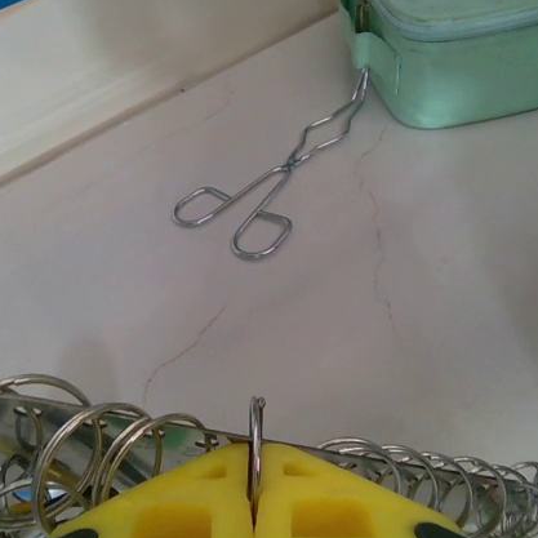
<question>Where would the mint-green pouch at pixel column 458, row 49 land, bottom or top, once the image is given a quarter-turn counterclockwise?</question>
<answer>top</answer>
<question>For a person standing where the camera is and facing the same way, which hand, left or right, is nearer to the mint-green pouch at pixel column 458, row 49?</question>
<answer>right</answer>
